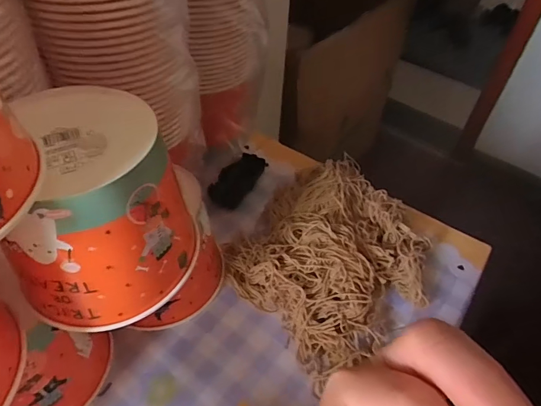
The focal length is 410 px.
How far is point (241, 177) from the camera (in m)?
0.62
